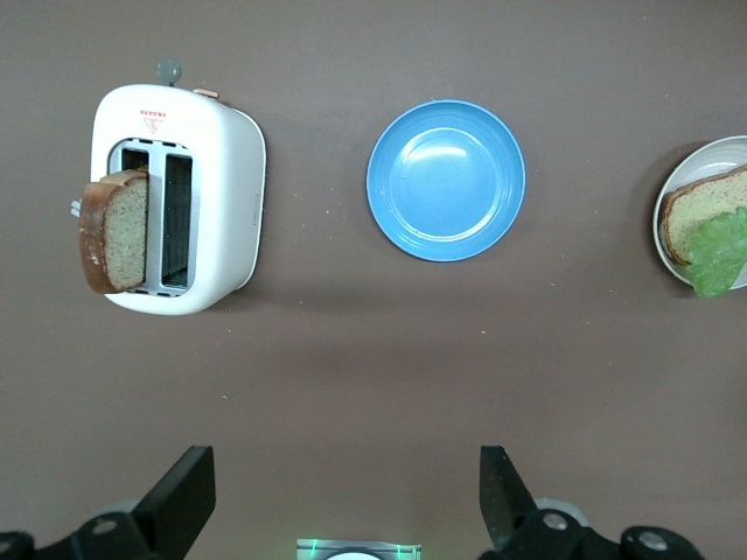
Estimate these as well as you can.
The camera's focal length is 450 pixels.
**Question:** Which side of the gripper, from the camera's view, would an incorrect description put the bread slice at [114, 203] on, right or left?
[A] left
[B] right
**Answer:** B

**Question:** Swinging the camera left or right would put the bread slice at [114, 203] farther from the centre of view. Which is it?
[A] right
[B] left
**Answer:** A

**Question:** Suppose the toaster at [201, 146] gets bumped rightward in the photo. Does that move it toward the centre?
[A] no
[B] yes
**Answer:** B

